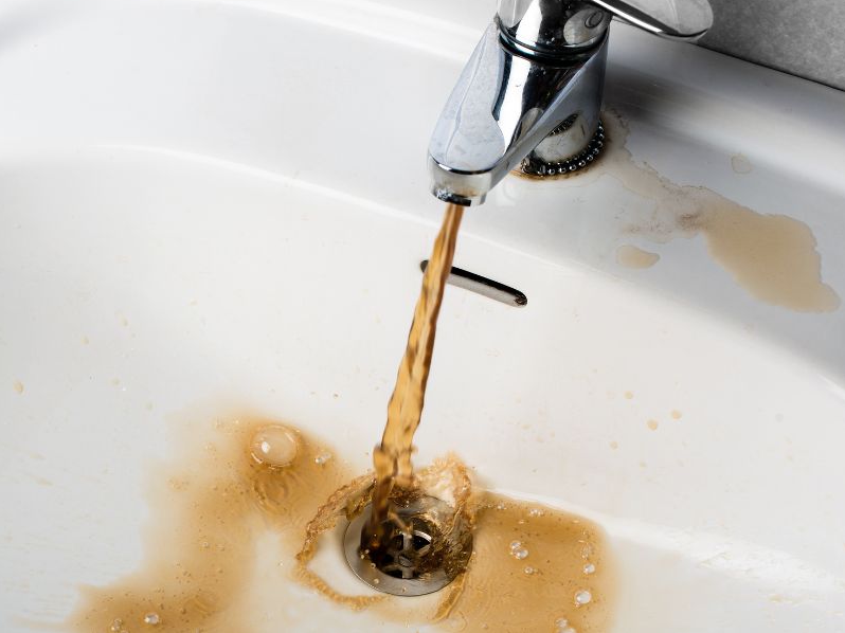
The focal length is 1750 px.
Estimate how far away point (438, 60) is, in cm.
90.1
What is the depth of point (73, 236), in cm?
88.9
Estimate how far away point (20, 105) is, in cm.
89.8
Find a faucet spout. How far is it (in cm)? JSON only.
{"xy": [513, 115], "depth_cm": 77.2}
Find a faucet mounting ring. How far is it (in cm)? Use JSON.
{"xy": [567, 163], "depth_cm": 85.4}
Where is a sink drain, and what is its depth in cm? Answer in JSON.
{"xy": [409, 547], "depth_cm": 89.1}
